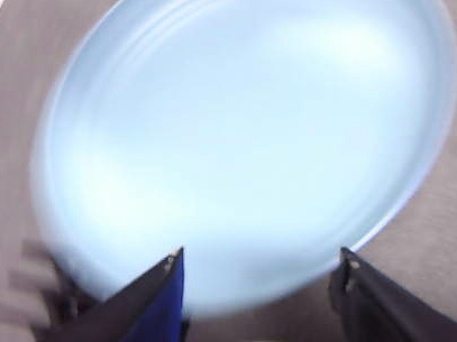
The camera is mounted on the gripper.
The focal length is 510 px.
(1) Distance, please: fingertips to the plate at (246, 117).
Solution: Approx. 0.148 m
